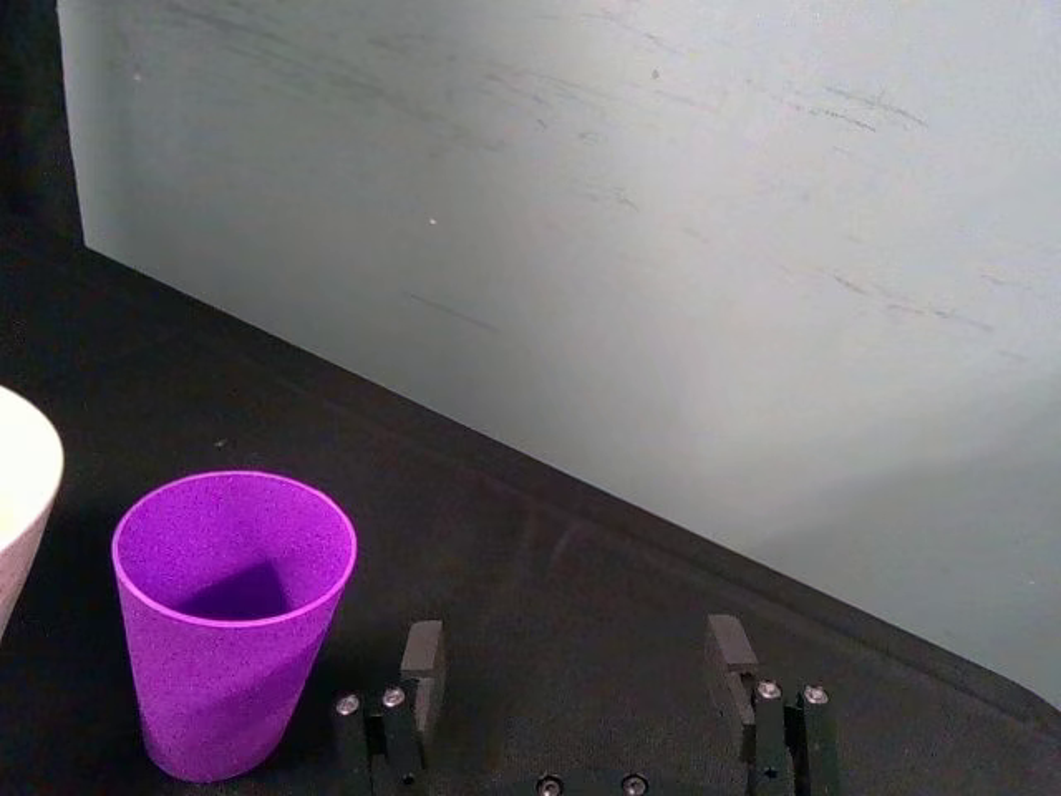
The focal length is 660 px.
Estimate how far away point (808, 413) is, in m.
0.664
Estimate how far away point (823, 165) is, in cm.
58.3
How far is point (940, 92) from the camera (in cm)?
53.7
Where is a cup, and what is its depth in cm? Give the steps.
Pixel: (234, 563)
Edge pixels: (221, 474), (269, 753)
Apparent size = sqrt((269 - 221)^2 + (753 - 474)^2) = 283 px
Real size: about 9.6 cm
Distance from the camera = focal length * real size / apparent size = 660 * 9.6 / 283 = 22.4 cm
